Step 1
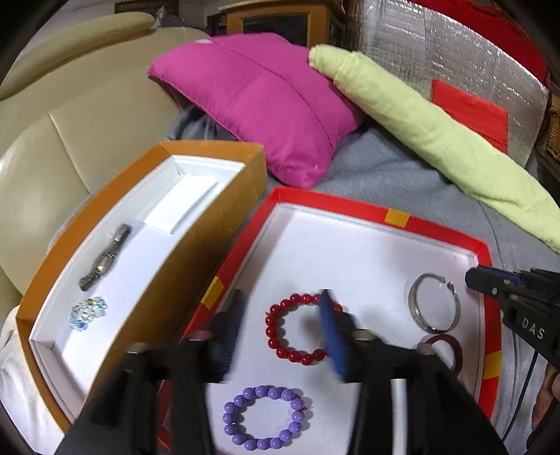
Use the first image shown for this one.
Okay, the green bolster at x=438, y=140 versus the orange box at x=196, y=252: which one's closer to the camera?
orange box

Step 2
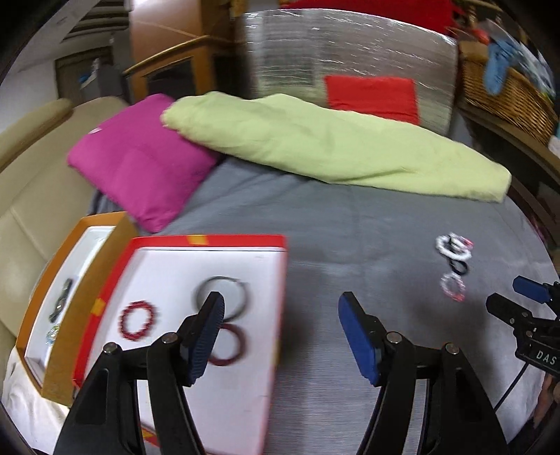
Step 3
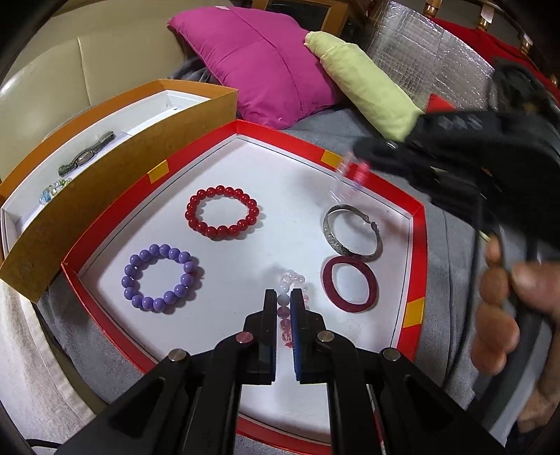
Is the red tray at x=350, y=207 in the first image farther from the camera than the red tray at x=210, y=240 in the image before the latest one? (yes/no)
No.

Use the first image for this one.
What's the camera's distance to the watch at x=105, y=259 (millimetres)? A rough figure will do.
198

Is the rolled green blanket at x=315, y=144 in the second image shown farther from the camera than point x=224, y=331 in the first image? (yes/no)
Yes.

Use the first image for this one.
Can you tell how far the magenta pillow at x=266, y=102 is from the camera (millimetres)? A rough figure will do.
262

